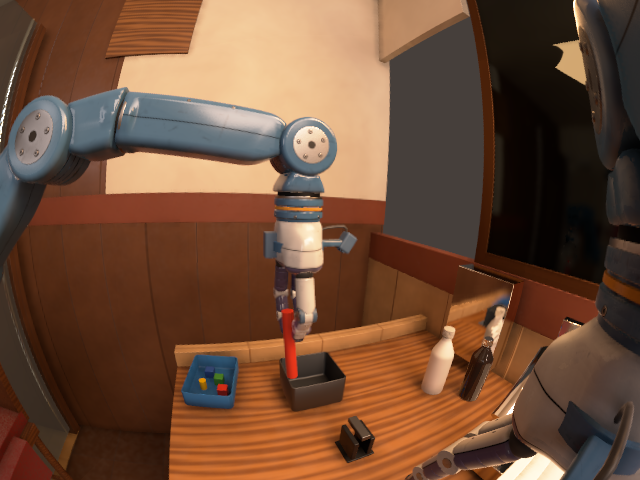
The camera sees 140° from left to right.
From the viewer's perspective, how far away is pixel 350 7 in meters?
1.01

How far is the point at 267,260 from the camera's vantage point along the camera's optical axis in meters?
1.12

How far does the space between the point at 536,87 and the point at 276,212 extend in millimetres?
762

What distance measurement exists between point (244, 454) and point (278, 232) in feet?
1.42

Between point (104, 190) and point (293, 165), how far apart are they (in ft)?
3.31

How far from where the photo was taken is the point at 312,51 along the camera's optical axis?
100.7 cm

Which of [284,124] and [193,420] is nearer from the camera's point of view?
[284,124]

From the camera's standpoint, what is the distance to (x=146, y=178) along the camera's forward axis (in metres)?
0.87

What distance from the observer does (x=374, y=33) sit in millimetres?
1094

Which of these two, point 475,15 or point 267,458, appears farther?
point 475,15

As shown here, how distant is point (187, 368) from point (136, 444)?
1.08 meters

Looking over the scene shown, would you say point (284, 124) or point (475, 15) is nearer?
point (284, 124)

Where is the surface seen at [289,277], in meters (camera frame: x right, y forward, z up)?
(-0.138, 1.170, -0.170)

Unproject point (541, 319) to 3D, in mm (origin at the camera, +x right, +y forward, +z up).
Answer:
(576, 486, -207)

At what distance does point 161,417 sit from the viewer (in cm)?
102.8

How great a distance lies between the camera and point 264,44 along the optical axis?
92.3 centimetres

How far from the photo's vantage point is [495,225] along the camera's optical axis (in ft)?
2.13

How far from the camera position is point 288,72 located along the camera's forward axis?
0.99m

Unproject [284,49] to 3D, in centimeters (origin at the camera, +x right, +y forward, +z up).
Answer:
(-16.1, 96.0, 86.3)

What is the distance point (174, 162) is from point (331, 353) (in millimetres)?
913

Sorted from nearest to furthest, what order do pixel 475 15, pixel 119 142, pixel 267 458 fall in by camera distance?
1. pixel 119 142
2. pixel 267 458
3. pixel 475 15

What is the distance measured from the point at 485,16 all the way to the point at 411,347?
1.18 m

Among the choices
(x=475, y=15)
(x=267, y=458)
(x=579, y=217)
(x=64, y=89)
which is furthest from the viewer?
(x=64, y=89)
